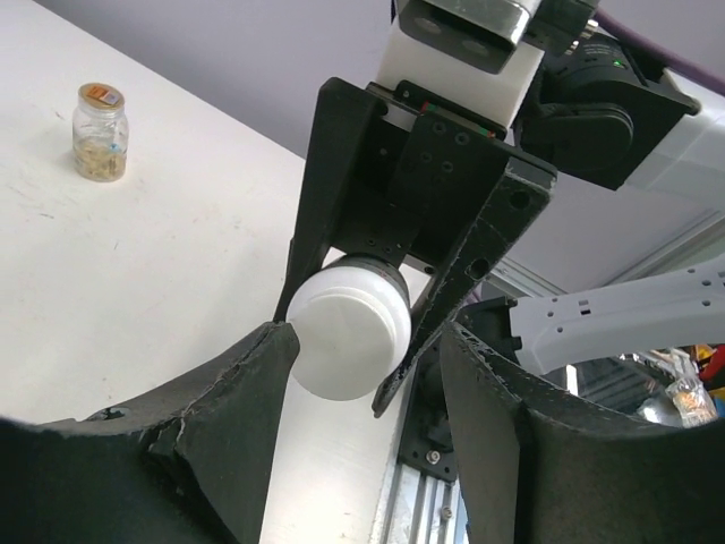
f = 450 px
Q: longest dimension the bottle seen at (99,116)
[mm]
A: approximately 100mm
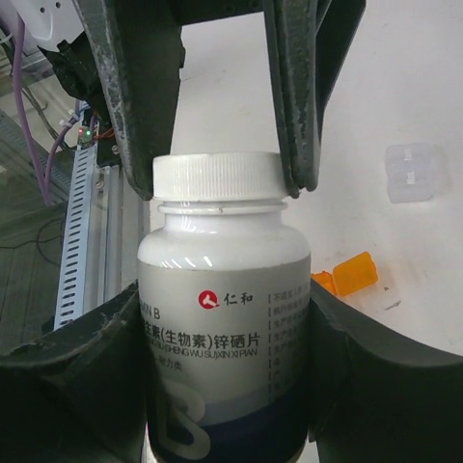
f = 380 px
Q: longest dimension the cap
[mm]
A: approximately 34mm
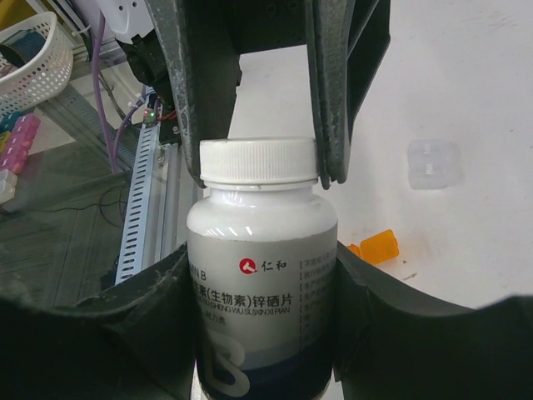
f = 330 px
Q: longest dimension the ribbed cap
[mm]
A: approximately 35mm
